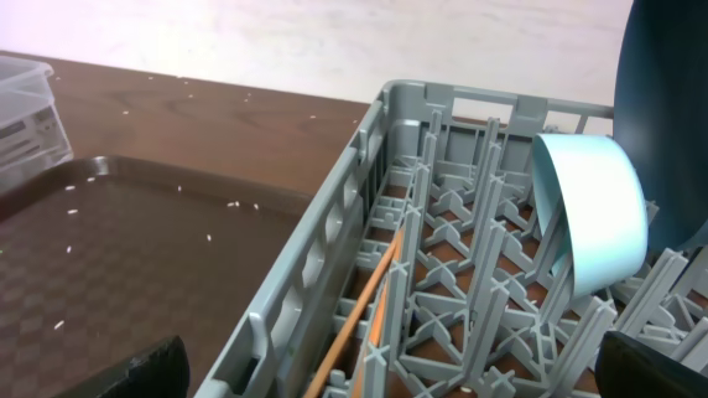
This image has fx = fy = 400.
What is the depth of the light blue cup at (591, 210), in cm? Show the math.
True size ≈ 9.8 cm
Endpoints: (574, 135), (608, 285)
Apparent size = √((608 − 574)² + (285 − 135)²) = 154 px
Depth = focal length × true size / apparent size = 400 × 9.8 / 154 = 25.5 cm
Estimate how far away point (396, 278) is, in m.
0.208
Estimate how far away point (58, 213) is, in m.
0.360
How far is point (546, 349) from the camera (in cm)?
27.2
